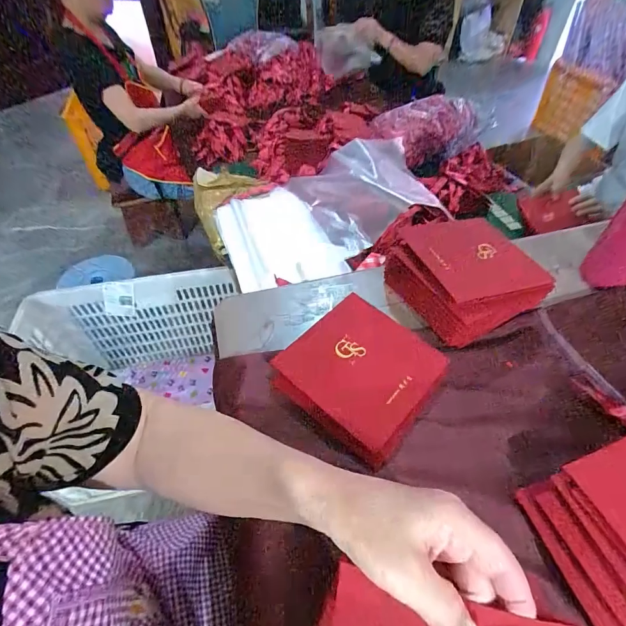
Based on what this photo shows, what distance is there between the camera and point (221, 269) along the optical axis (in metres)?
1.02

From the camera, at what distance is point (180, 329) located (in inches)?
47.45

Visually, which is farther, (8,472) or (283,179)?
(283,179)

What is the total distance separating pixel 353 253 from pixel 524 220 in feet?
1.62

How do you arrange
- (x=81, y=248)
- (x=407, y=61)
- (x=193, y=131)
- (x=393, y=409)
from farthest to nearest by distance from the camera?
1. (x=81, y=248)
2. (x=407, y=61)
3. (x=193, y=131)
4. (x=393, y=409)

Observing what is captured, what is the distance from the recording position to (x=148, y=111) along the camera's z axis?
1311 mm

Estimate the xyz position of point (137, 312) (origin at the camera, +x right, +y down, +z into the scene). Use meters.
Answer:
(-0.545, -0.001, 1.126)

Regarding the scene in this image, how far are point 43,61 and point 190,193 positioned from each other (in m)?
0.76

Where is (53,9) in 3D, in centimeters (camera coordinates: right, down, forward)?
(-90.5, -105.6, 126.1)

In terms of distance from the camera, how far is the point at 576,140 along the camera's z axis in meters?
1.10

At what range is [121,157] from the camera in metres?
1.51

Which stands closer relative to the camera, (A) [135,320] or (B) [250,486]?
(B) [250,486]

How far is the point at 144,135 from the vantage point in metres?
1.43

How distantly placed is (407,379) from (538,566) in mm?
178

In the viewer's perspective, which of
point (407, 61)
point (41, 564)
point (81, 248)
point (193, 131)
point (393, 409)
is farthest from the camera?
point (81, 248)

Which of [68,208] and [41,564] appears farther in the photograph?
[68,208]

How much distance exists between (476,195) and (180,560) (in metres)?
1.03

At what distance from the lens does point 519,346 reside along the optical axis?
0.42 m

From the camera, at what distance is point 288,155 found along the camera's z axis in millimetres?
1104

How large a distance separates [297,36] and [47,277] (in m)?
1.66

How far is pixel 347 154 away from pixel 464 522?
996mm

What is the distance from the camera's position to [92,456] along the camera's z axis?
0.887 feet

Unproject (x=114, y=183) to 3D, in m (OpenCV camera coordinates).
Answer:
(-0.926, -0.604, 1.690)
